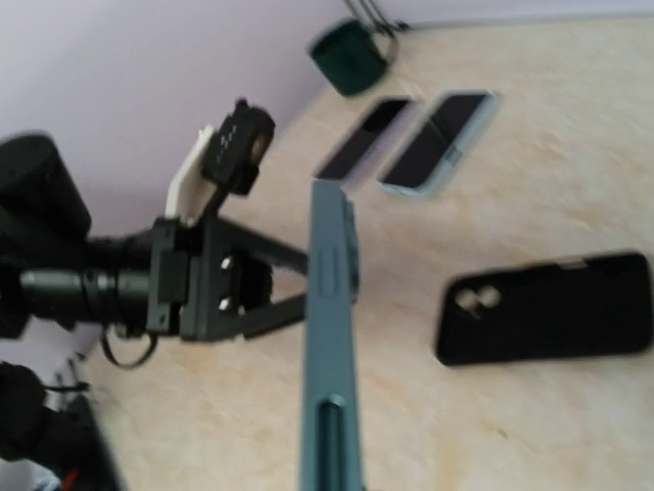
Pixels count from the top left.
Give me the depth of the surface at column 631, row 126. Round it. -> The surface at column 631, row 126 sits about 40 cm away.
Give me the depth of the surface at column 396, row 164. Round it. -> The surface at column 396, row 164 sits about 55 cm away.
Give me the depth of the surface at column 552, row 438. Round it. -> The surface at column 552, row 438 sits about 29 cm away.
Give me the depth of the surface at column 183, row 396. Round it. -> The surface at column 183, row 396 sits about 52 cm away.
